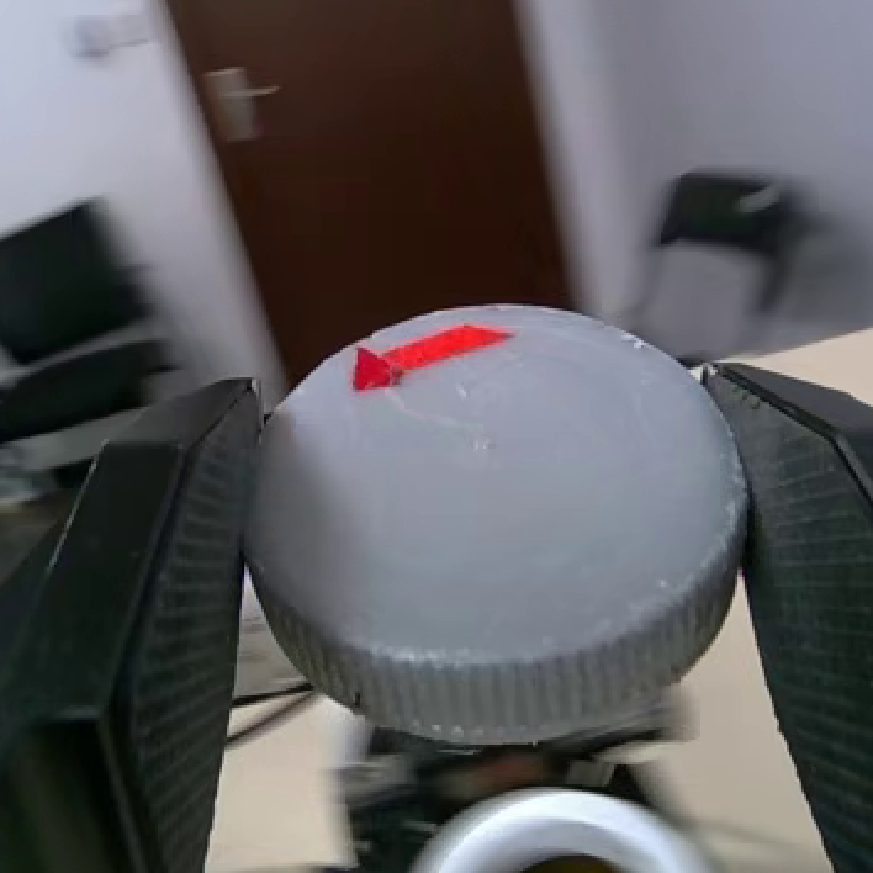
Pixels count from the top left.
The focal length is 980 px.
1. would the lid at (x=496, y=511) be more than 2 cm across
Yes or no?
yes
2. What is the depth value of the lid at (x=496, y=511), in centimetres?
8.8 cm
